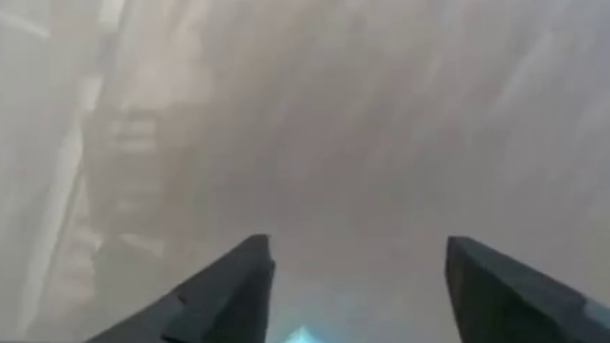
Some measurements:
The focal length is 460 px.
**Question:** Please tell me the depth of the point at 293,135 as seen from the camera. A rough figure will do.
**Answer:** 5in

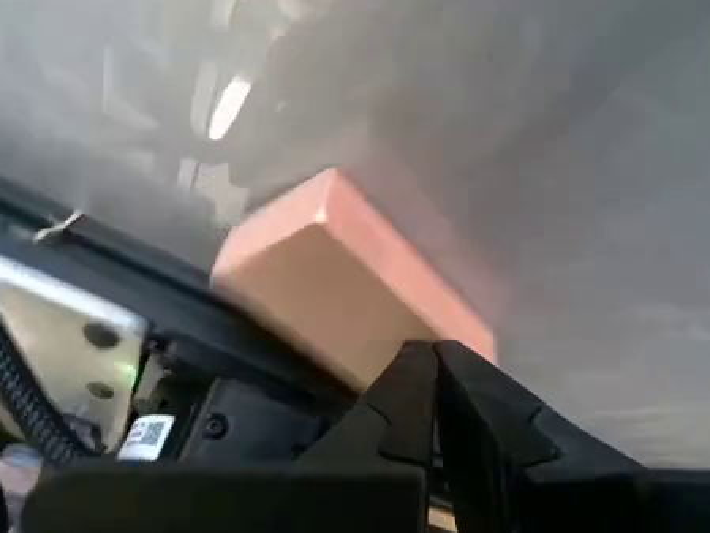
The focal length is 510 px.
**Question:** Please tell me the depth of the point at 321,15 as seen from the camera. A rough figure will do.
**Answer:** 3in

